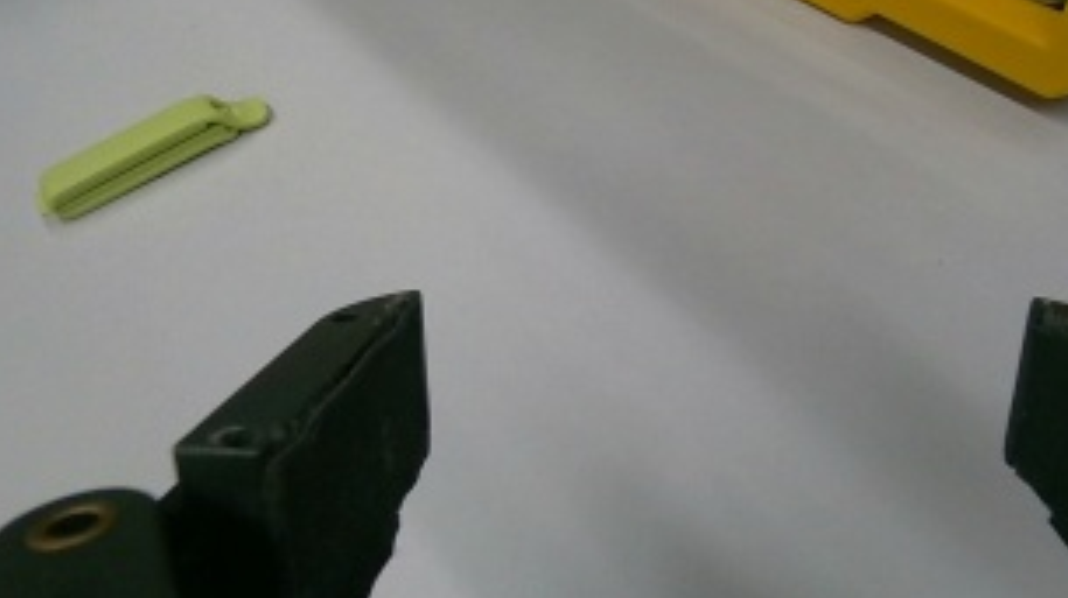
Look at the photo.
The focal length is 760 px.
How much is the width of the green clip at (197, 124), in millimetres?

16 mm

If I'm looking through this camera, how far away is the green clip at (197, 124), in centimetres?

23 cm

